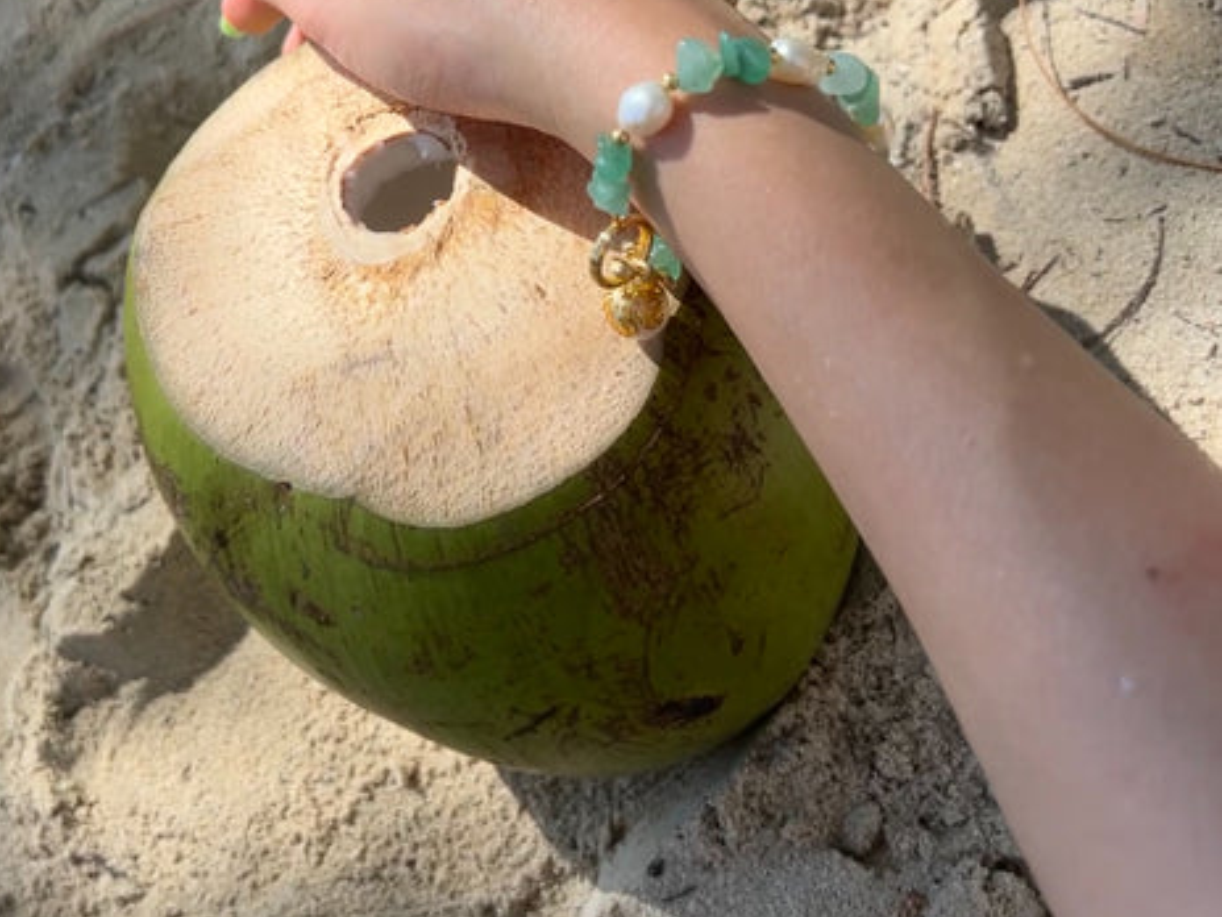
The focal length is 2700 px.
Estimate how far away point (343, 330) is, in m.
0.60
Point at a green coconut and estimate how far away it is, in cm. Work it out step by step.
Position in the image: (467, 438)
Edges: (172, 164), (762, 712)
Span in pixels = √((762 − 172)² + (712 − 164)²) = 805 px
Physical span ≈ 17.8 cm
Distance = focal length × physical span / span in pixels = 2700 × 17.8 / 805 = 59.7 cm
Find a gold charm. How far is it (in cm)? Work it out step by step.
Position in the image: (630, 277)
Edges: (614, 220), (646, 333)
Span in pixels = √((646 − 614)² + (333 − 220)²) = 117 px
Physical span ≈ 2.5 cm
Distance = focal length × physical span / span in pixels = 2700 × 2.5 / 117 = 57.7 cm
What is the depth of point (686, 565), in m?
0.58
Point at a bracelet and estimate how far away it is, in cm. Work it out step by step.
Position in the image: (651, 111)
Edges: (591, 270), (807, 43)
Span in pixels = √((807 − 591)² + (270 − 43)²) = 313 px
Physical span ≈ 6.6 cm
Distance = focal length × physical span / span in pixels = 2700 × 6.6 / 313 = 56.9 cm
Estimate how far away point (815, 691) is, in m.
0.64
